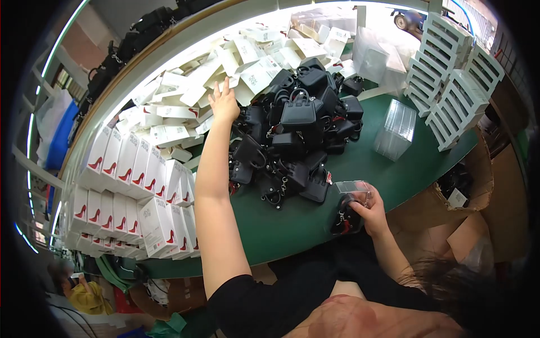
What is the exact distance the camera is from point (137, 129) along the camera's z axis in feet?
1.748

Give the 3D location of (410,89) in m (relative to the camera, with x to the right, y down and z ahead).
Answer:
(0.534, -0.321, 0.478)

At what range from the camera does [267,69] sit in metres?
0.524

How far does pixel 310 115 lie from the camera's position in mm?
354

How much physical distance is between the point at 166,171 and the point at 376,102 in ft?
2.585

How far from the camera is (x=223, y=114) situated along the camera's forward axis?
1.313ft

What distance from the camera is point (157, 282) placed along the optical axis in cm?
68.1

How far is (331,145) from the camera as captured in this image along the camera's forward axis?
1.672ft

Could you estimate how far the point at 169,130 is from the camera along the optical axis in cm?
53.7

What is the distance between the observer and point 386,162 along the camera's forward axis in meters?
0.507

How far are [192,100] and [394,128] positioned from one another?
0.602m

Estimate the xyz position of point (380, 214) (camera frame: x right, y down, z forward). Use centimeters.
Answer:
(23.1, 9.8, 32.7)

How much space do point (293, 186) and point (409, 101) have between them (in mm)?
622

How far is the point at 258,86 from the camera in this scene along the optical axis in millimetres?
536

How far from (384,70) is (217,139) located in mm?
622

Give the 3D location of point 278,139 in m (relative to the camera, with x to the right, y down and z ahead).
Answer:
(0.004, -0.076, 0.428)

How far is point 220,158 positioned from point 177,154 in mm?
347
